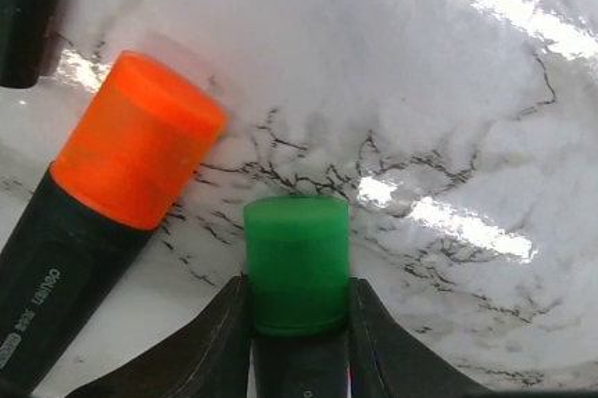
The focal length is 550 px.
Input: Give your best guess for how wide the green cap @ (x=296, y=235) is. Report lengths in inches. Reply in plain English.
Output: A gripper closing on the green cap @ (x=296, y=235) needs an opening of about 1.0 inches.
